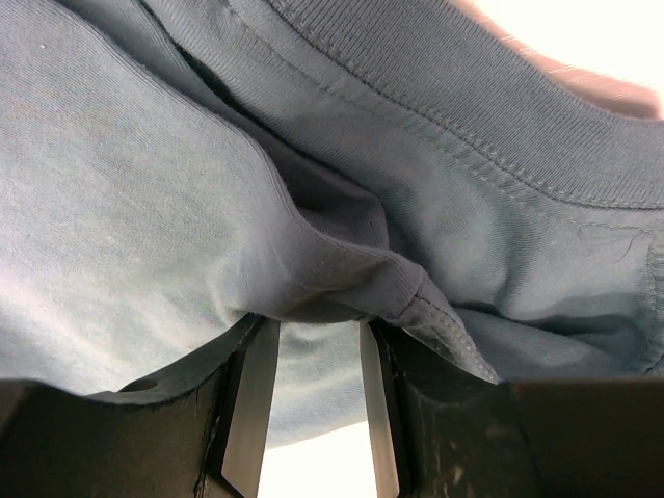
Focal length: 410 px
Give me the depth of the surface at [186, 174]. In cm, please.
about 12cm

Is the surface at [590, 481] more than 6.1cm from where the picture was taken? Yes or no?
no

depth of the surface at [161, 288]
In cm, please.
about 15cm

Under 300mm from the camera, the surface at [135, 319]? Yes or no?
yes

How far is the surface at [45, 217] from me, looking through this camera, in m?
about 0.13m

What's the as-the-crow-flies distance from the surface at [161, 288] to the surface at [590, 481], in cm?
about 14cm

